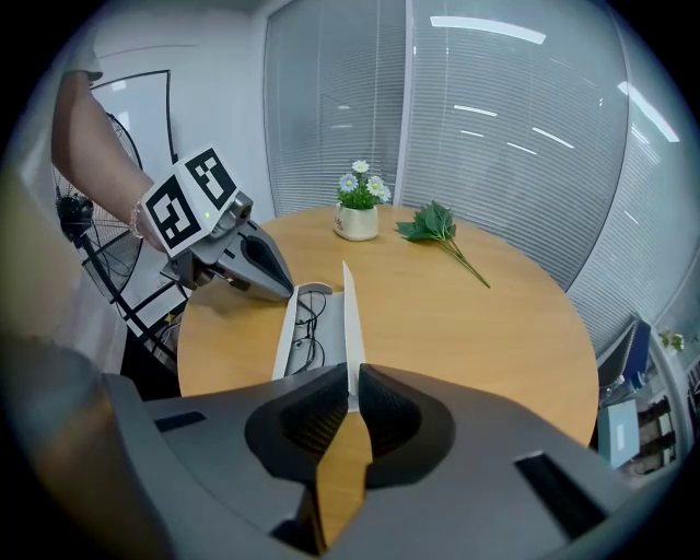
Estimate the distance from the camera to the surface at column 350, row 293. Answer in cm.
21.5 cm
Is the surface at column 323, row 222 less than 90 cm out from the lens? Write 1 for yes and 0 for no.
1
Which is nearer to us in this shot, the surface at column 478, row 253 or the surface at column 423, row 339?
the surface at column 423, row 339
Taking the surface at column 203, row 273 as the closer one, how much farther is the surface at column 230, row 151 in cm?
74.7 cm
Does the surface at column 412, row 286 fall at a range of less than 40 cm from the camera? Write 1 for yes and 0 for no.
1
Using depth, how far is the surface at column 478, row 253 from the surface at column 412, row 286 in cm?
30.7 cm
